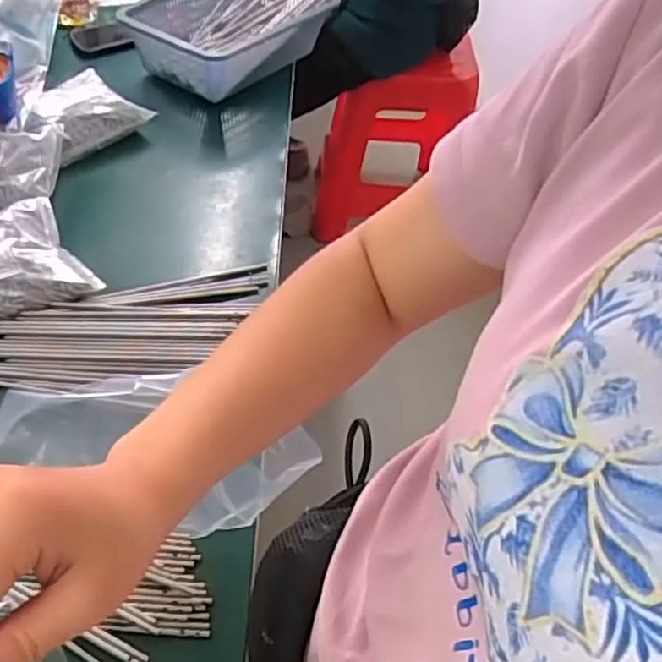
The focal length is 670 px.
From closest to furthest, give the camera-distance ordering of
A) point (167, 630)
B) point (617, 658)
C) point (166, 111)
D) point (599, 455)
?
1. point (617, 658)
2. point (599, 455)
3. point (167, 630)
4. point (166, 111)

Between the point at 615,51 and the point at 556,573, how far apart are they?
0.588ft

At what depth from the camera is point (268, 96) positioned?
104.1 cm

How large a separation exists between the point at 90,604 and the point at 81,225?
0.646 metres

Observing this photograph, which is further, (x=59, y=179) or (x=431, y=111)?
(x=431, y=111)

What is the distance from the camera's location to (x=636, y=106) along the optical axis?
247mm

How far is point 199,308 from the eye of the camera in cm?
70.6

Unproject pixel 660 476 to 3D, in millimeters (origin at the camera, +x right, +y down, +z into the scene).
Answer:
(93, 43, 215)

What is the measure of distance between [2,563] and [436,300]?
25.1 centimetres

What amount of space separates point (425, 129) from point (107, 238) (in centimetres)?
125.0

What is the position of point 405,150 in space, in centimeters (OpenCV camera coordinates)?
(19.6, -51.9, 203.7)

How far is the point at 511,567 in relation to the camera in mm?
243

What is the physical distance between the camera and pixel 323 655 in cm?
39.4

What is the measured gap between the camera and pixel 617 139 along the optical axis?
0.252 meters

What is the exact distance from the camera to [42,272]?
68.7 centimetres

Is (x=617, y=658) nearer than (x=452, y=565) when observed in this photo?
Yes

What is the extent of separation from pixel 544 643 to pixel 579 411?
2.96 inches

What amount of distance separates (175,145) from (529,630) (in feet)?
2.732

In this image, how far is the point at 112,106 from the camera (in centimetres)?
89.5

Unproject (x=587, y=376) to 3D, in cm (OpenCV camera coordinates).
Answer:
(7.9, 1.5, 23.5)

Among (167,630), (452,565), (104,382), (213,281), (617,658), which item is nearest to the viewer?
(617,658)

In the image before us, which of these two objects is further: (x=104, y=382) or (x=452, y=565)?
(x=104, y=382)

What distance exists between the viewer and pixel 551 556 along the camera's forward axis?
0.229 metres
